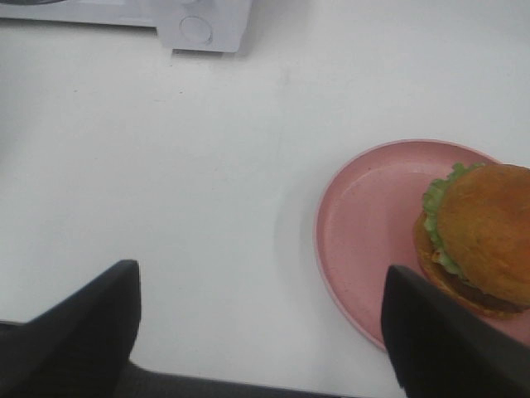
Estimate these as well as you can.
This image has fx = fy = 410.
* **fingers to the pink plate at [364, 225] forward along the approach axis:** 24 cm.
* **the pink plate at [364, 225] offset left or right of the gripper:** Right: 10 cm.
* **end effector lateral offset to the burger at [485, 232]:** Right: 16 cm.
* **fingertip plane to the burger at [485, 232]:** 16 cm.
